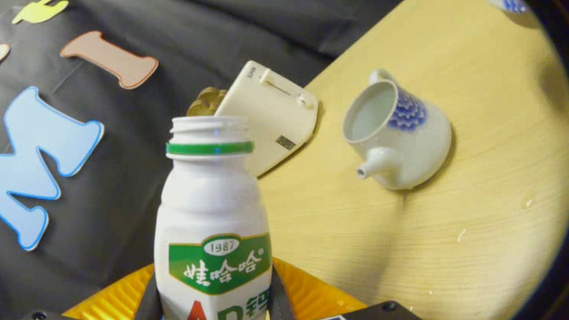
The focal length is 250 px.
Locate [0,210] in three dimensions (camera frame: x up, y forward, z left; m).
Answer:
(-0.134, 0.230, 0.564)

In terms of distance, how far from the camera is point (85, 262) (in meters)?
0.323

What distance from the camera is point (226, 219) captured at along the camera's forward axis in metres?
0.083

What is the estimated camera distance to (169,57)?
513 mm

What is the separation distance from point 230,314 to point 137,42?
2.208ft

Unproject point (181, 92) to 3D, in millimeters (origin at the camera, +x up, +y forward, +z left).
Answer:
(186, 523, 236)

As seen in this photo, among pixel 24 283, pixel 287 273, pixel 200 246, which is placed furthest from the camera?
pixel 24 283

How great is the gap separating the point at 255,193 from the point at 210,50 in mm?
578

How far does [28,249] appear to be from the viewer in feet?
0.840

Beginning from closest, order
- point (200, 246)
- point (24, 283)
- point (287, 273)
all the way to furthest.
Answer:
point (200, 246) → point (287, 273) → point (24, 283)

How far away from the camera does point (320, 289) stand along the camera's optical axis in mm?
100

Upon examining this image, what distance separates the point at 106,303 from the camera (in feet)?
0.209

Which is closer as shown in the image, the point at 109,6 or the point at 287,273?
the point at 287,273

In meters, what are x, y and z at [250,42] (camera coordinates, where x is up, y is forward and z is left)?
(0.348, 0.572, 0.068)

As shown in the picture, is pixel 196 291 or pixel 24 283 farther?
pixel 24 283

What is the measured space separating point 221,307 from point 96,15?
80.2 cm

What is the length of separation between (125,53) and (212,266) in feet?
2.069

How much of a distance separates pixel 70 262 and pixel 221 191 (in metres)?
0.494

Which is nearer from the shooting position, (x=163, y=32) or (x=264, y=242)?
(x=264, y=242)

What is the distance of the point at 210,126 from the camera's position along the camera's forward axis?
85 millimetres

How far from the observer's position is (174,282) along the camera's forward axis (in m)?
0.080

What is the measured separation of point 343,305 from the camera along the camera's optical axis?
87 millimetres

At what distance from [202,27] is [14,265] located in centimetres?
80.6
